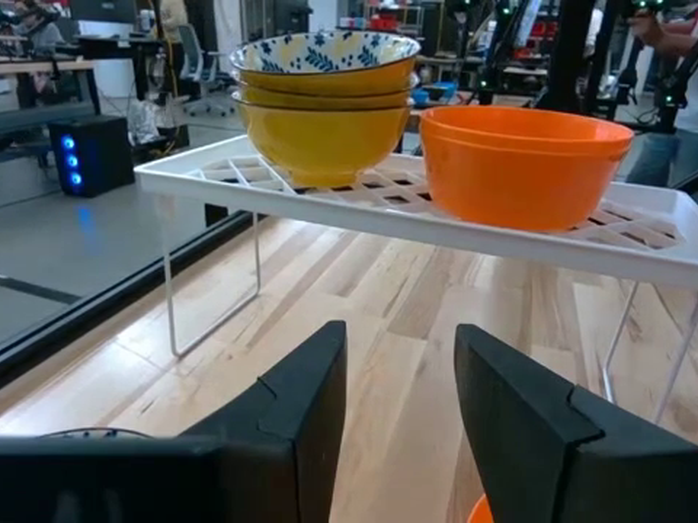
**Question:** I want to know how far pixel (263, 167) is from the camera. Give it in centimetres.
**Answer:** Looks like 37.1cm.

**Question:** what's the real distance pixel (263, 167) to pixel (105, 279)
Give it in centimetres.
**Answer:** I get 218.6cm.

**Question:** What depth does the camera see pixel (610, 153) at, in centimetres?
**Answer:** 22.8cm from the camera.

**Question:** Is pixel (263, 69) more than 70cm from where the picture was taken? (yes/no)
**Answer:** No.

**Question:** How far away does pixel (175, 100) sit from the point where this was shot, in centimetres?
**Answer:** Its depth is about 402.9cm.

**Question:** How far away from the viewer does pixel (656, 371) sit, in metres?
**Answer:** It's roughly 0.382m from the lens.

